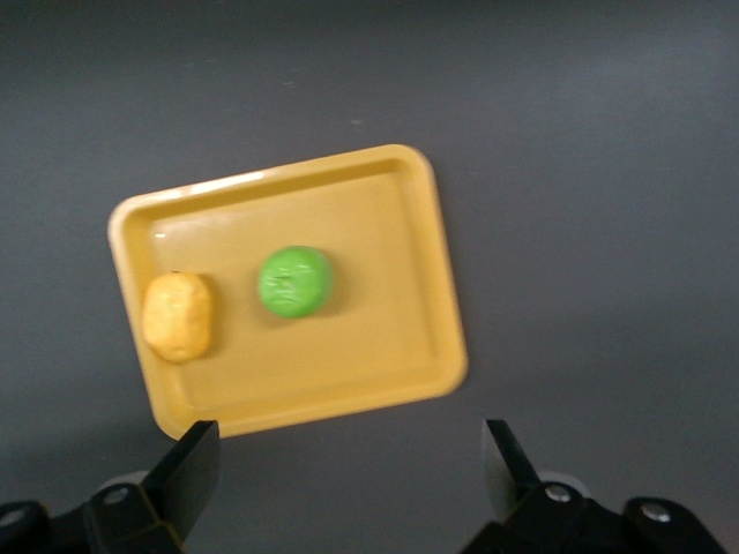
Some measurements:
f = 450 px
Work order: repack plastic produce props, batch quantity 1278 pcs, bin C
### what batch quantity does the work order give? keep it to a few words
1278 pcs

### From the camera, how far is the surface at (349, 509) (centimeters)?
50.7 cm, roughly.

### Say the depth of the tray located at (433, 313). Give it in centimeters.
Estimated at 47.6 cm.

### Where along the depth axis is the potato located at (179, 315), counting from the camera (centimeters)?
It's roughly 42.7 cm from the lens.

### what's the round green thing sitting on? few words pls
a yellow tray

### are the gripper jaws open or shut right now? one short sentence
The gripper jaws are open.

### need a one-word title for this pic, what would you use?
Produce

